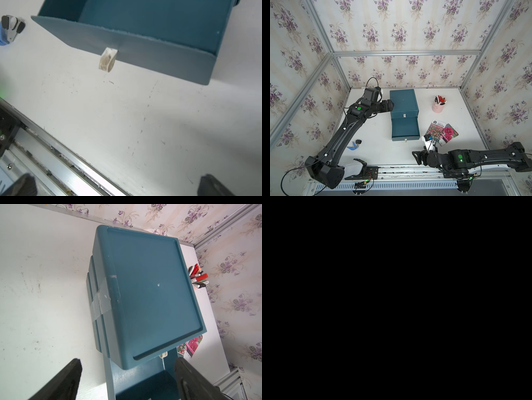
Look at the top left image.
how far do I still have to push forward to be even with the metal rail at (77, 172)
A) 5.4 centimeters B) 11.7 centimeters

B) 11.7 centimeters

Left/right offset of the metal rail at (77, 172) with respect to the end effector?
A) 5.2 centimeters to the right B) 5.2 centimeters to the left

B) 5.2 centimeters to the left

